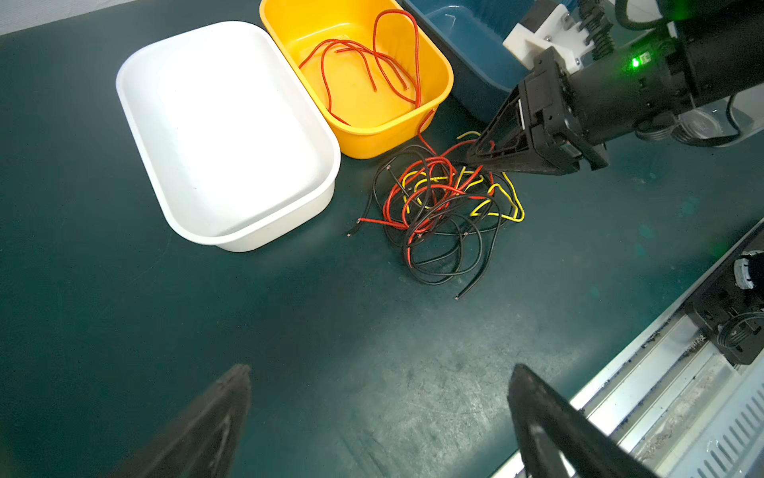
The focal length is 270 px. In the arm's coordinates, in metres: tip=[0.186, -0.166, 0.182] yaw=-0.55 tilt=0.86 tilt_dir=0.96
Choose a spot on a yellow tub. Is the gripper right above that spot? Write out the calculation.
Yellow tub: at (301, 22)
Spot straight below the gripper: (361, 362)
Offset right in the picture: about -0.091 m
Offset up in the picture: about 0.410 m
Picture right, in the arm's axes = (cos(yaw), sin(yaw)) = (cos(-0.55), sin(-0.55)) = (0.853, -0.523)
Picture up, in the arm's axes = (-sin(yaw), cos(yaw)) = (0.523, 0.853)
Move = offset right * picture right + offset up * picture up = -0.091 * (0.853, -0.523) + 0.410 * (0.523, 0.853) = (0.137, 0.397) m
Target = tip + move = (0.186, -0.166) + (0.137, 0.397) = (0.323, 0.231) m
Length of the move = sqrt(0.137^2 + 0.397^2) = 0.420 m
Lined up (within 0.02 m)? 0.420 >= 0.02, so no
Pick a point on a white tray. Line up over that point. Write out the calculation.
White tray: at (234, 136)
Spot straight below the gripper: (361, 362)
Offset right in the picture: about -0.160 m
Offset up in the picture: about 0.241 m
Picture right, in the arm's axes = (cos(yaw), sin(yaw)) = (cos(-0.55), sin(-0.55)) = (0.853, -0.523)
Picture up, in the arm's axes = (-sin(yaw), cos(yaw)) = (0.523, 0.853)
Move = offset right * picture right + offset up * picture up = -0.160 * (0.853, -0.523) + 0.241 * (0.523, 0.853) = (-0.010, 0.289) m
Target = tip + move = (0.186, -0.166) + (-0.010, 0.289) = (0.176, 0.123) m
Length of the move = sqrt((-0.010)^2 + 0.289^2) = 0.289 m
Already lined up (within 0.02 m)? 0.289 >= 0.02, so no
